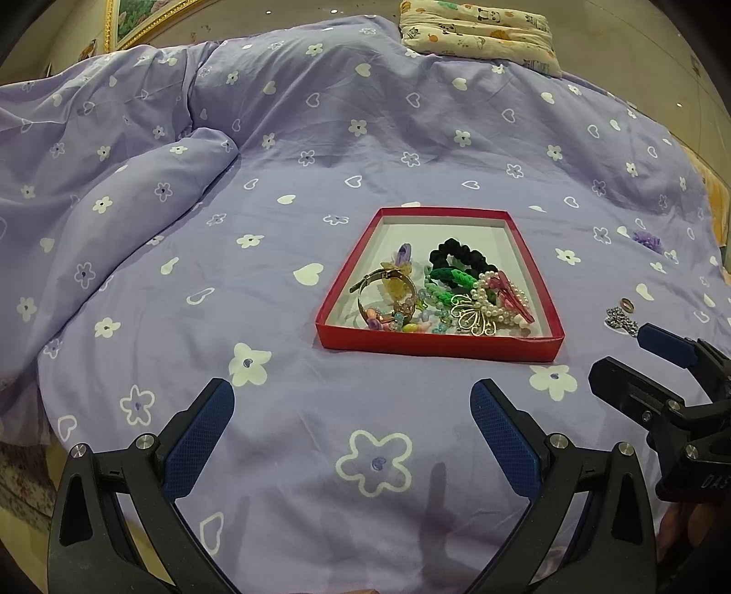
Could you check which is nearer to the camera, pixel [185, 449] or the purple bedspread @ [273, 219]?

pixel [185, 449]

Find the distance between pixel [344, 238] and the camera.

400 mm

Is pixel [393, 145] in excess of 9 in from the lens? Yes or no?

yes

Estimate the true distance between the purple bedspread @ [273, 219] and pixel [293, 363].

324 mm

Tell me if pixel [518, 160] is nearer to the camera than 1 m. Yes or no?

yes

